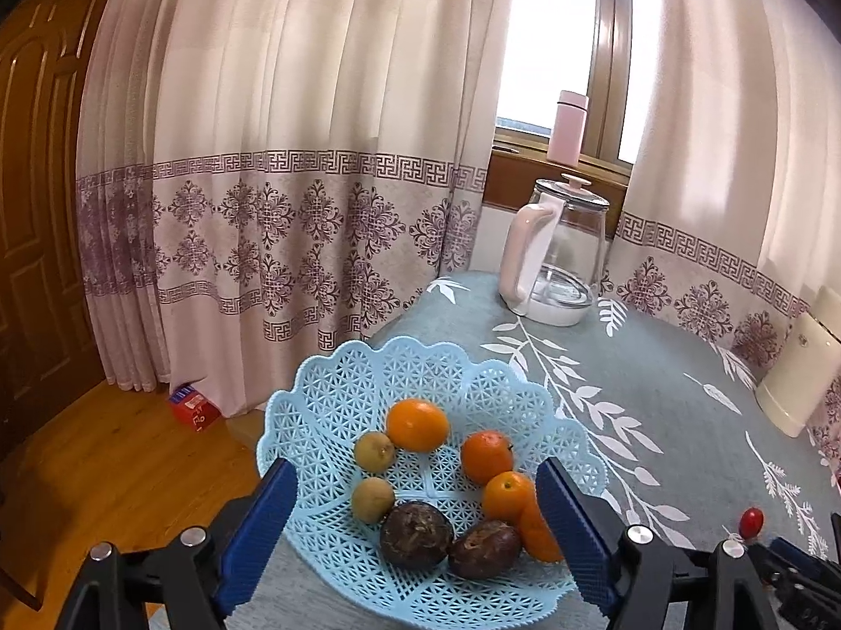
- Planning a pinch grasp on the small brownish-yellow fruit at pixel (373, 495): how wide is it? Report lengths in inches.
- about 0.9 inches
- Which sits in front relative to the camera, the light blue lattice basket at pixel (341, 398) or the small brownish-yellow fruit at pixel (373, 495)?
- the small brownish-yellow fruit
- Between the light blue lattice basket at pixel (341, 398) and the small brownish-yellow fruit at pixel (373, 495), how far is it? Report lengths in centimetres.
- about 8.1 centimetres
